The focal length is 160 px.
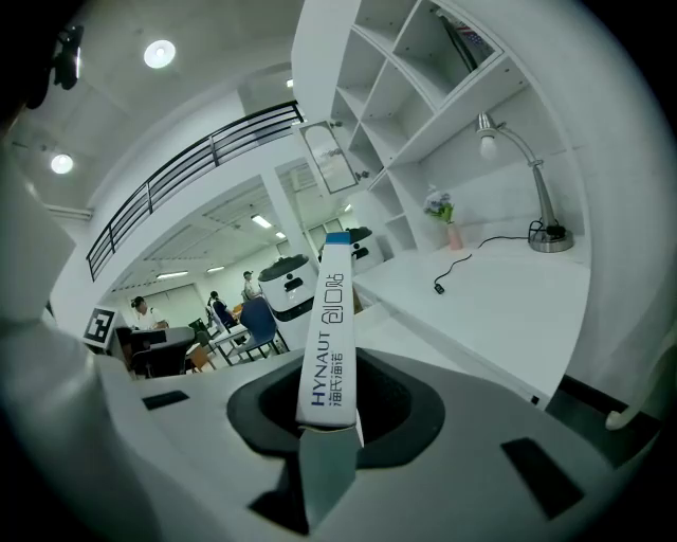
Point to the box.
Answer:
(325,337)

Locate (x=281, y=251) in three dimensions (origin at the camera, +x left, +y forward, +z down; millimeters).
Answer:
(1792, 4991, -604)

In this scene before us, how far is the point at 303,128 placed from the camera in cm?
87.3

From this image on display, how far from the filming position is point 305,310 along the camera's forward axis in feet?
4.423

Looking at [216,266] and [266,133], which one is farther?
[216,266]

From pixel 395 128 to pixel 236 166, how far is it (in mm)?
2136

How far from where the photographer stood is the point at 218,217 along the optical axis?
2.695 m

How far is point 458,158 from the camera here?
1.712 feet

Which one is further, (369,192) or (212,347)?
(212,347)

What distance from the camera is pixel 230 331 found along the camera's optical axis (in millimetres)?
2042

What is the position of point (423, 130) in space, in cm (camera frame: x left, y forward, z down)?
(-30.3, 41.2, -48.9)

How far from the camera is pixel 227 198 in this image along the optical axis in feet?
6.624

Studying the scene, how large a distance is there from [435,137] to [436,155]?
0.174 m

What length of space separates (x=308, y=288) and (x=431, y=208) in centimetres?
110.0

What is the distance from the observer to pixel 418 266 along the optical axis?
0.682 m

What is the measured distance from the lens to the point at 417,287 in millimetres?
503

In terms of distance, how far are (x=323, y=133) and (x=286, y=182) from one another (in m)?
2.040

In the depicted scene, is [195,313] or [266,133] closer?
[266,133]
